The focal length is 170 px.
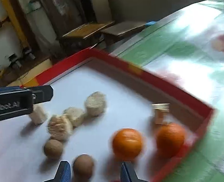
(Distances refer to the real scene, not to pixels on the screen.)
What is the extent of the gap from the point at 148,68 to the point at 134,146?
0.606 ft

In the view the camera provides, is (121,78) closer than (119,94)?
No

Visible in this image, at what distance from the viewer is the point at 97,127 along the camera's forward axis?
0.203 m

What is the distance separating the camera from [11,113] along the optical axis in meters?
0.104

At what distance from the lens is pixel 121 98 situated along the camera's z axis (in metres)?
0.238

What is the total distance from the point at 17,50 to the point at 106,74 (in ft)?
6.086

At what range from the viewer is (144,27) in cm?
138.1

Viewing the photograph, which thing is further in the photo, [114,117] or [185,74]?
[185,74]

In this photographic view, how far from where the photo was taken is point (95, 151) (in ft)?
0.579

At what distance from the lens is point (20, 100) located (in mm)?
112

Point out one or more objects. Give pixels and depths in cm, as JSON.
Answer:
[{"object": "brown fruit", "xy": [83, 166], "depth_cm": 14.4}]

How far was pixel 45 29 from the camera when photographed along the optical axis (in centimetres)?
176.2

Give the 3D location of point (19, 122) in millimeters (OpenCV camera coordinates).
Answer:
(-144, 45, 239)

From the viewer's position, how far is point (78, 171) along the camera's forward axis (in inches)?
5.68

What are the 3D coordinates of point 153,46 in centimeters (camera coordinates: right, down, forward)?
(8.6, -9.2, 34.0)

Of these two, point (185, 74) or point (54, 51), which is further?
point (54, 51)

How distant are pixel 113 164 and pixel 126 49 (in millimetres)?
244

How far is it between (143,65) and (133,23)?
1.291m
